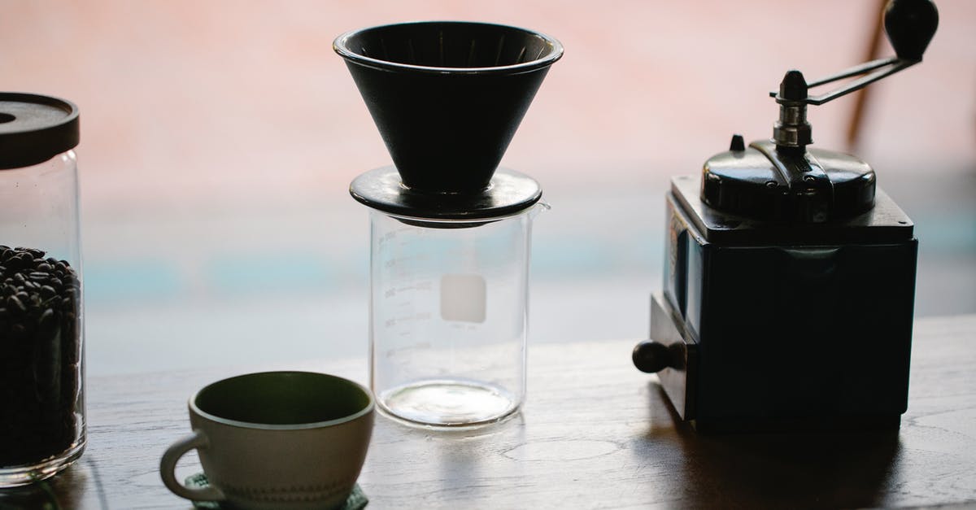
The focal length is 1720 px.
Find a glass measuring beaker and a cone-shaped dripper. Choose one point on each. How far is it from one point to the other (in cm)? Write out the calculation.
Glass measuring beaker: pixel (450, 317), depth ~ 92.3 cm
Cone-shaped dripper: pixel (447, 93), depth ~ 81.1 cm
Gap in the image plane ~ 11.0 cm
Depth gap = 92.3 - 81.1 = 11.2 cm
Total distance = sqrt(gap in the image plane**2 + depth gap**2) = sqrt(11.0**2 + 11.2**2) = 15.7 cm
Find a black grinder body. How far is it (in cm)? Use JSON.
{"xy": [786, 311], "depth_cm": 85.2}
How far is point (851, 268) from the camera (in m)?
0.850
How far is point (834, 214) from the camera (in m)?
0.852
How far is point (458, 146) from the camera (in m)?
0.837
